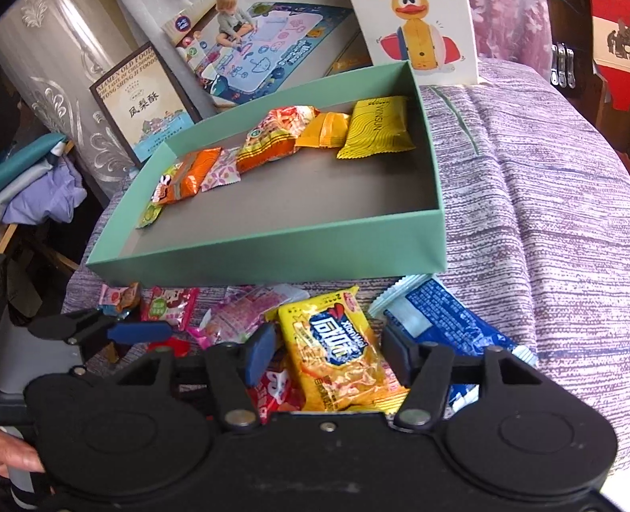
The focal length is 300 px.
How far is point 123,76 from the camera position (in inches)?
16.13

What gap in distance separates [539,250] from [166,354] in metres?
0.214

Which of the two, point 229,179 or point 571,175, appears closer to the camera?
point 571,175

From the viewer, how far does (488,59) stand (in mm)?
340

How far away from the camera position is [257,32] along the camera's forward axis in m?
0.355

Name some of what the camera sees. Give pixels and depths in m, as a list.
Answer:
- yellow snack packet (335, 355): 0.133 m

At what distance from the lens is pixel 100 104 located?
0.421 meters

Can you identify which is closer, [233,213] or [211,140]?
[233,213]

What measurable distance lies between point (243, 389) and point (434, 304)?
12.6 centimetres

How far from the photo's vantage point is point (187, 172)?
0.358m

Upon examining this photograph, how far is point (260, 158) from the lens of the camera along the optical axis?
0.981 ft

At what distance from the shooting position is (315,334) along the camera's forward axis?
0.139 metres

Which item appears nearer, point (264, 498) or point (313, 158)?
point (264, 498)

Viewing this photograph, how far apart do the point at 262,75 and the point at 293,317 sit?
17.24 inches

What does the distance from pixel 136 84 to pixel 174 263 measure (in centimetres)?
46.4

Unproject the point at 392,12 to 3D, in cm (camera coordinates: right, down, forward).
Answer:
(8.6, -28.5, 25.1)

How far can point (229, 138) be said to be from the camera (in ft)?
1.278

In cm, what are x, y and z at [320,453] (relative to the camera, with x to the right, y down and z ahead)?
(0.1, 3.6, 4.6)
